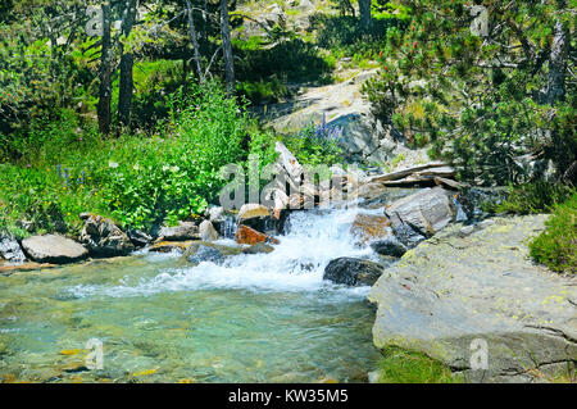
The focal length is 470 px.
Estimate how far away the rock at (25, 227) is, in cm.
862.1
